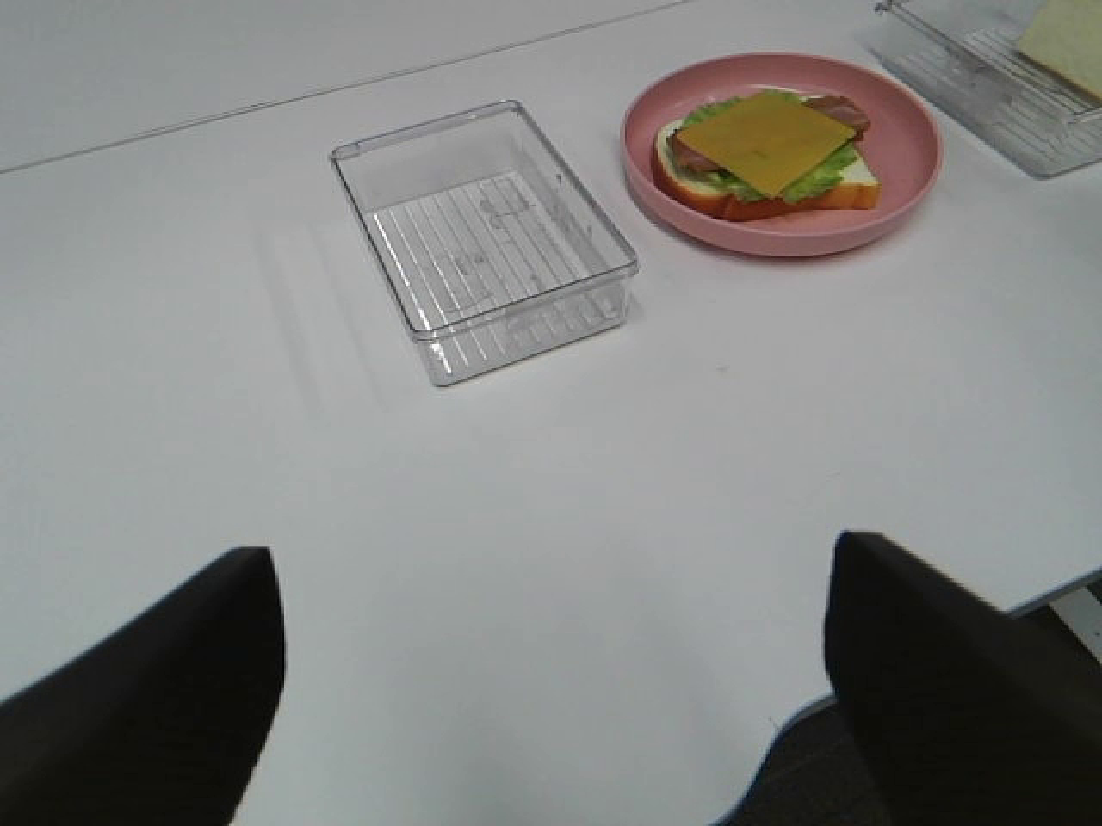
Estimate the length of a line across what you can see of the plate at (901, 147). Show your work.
Actual span ≈ 20.4 cm
Edges: (624, 154), (941, 154)
Span in the image = 941 - 624 = 317 px
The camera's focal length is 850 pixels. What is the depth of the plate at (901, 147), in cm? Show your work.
Distance = focal length * actual span / span in the image = 850 * 20.4 / 317 = 54.7 cm
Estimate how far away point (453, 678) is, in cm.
36.5
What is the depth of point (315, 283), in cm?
53.9
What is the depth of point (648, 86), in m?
0.68
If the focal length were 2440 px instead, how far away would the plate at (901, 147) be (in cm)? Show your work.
Distance = focal length * actual span / span in the image = 2440 * 20.4 / 317 = 157.0 cm
